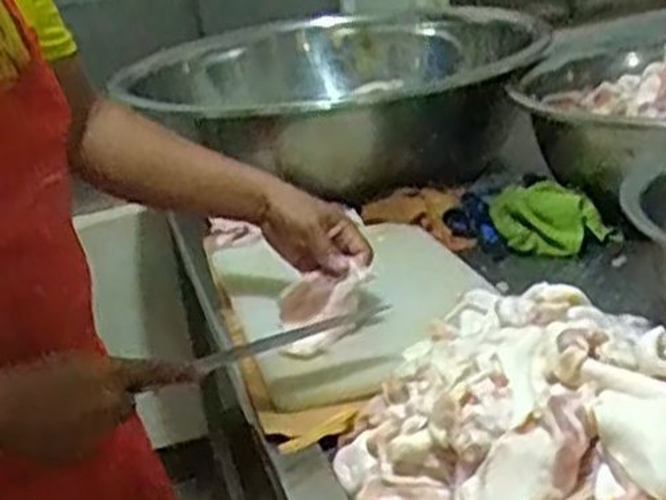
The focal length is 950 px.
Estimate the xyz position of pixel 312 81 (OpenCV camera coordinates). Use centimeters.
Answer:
(-3.5, -28.1, 158.1)

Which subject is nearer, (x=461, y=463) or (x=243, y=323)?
(x=461, y=463)

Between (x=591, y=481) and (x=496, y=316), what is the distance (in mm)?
277

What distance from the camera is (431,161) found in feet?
4.497

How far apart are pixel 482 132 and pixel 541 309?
0.508 metres

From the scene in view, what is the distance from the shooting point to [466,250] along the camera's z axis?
3.996 feet

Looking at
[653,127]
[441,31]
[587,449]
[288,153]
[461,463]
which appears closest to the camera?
[587,449]

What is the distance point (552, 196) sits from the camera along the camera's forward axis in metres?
1.148

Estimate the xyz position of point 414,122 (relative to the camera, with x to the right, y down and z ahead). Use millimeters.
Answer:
(112, -176, 1310)

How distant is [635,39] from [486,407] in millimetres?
891

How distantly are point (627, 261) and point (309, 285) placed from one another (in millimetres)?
407

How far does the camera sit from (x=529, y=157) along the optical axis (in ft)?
4.552

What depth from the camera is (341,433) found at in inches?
34.46

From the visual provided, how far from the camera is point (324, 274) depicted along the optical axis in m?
1.009

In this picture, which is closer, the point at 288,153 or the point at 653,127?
the point at 653,127

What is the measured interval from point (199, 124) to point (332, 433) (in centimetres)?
45.4

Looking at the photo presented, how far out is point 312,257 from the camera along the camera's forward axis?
101.4cm

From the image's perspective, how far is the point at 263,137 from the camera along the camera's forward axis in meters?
1.208

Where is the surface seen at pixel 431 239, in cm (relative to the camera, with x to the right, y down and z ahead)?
(12.2, -1.2, 117.0)

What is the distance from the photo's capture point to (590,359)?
724 millimetres

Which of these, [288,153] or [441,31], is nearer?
[288,153]

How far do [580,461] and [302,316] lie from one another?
1.397 feet

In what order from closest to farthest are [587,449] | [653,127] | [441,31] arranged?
[587,449]
[653,127]
[441,31]
